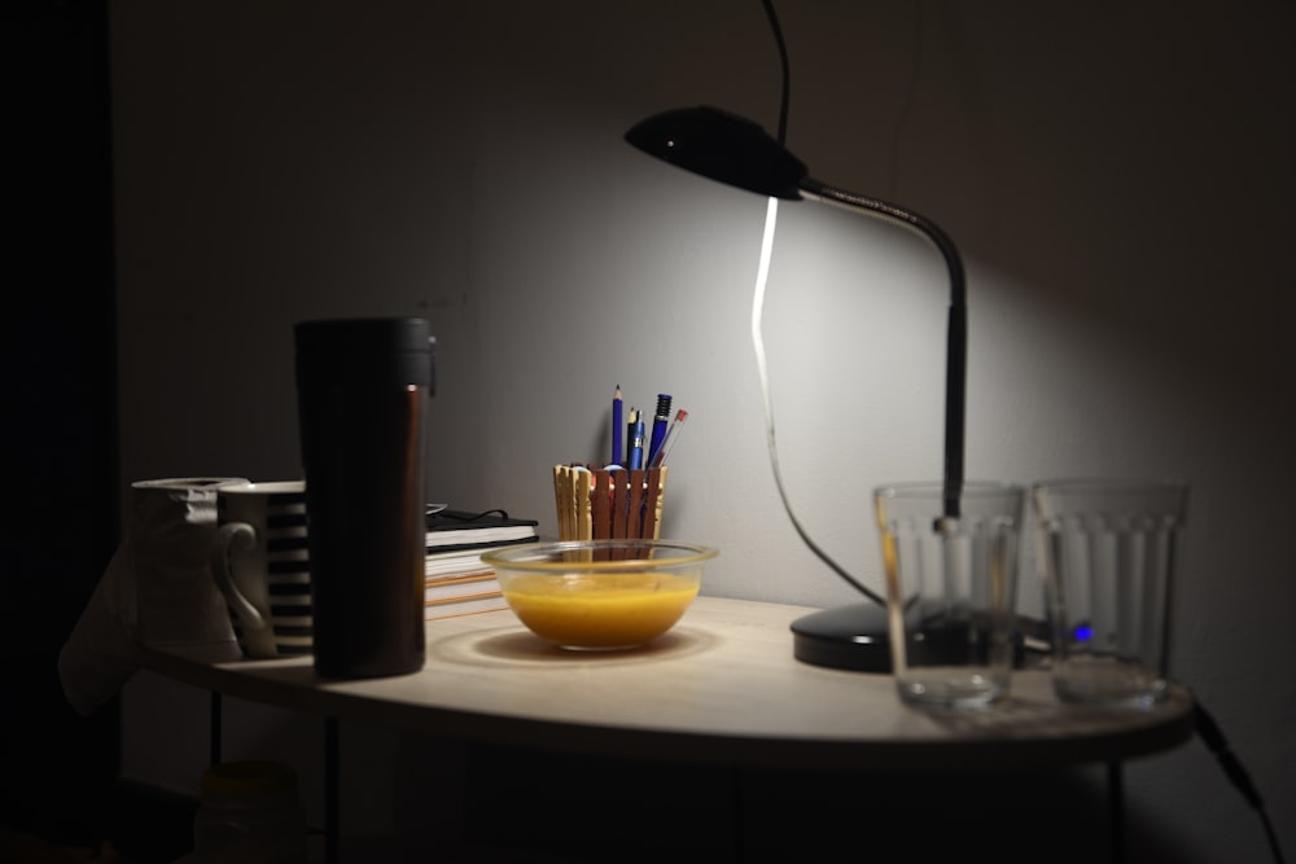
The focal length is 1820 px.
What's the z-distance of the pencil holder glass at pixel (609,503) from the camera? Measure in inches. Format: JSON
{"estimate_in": 50.6}
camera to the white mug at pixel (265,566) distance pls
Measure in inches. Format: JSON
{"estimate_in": 43.5}
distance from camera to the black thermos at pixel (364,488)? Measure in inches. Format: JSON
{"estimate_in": 40.3}
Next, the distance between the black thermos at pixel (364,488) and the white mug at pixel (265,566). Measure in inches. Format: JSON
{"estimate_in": 4.8}
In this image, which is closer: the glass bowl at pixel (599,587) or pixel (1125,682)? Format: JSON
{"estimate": "pixel (1125,682)"}
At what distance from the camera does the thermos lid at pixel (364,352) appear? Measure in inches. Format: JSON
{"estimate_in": 40.3}
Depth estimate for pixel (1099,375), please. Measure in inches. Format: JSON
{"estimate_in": 45.3}
